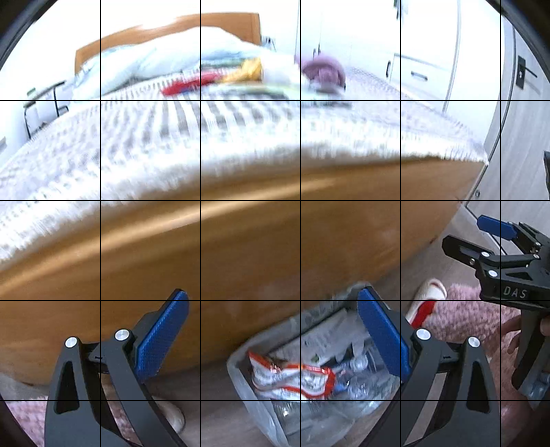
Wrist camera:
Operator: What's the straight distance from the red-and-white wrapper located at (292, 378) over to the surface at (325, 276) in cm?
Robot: 16.4 centimeters
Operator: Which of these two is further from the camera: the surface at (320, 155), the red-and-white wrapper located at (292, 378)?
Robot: the red-and-white wrapper located at (292, 378)
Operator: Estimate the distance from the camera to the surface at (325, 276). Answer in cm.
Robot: 24.5 centimeters
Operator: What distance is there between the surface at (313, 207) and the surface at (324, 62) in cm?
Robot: 27.2 centimeters
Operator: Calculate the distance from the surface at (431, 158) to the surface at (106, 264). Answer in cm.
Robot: 32.4 centimeters
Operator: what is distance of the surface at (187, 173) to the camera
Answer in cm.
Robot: 10.9 centimeters
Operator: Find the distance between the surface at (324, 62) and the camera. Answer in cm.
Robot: 24.7 centimeters
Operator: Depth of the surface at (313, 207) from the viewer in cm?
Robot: 15.0 centimeters
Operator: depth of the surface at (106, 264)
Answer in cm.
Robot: 9.9 centimeters
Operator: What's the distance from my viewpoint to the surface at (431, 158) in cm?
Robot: 18.9 centimeters
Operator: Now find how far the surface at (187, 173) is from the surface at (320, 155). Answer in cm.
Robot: 8.6 centimeters
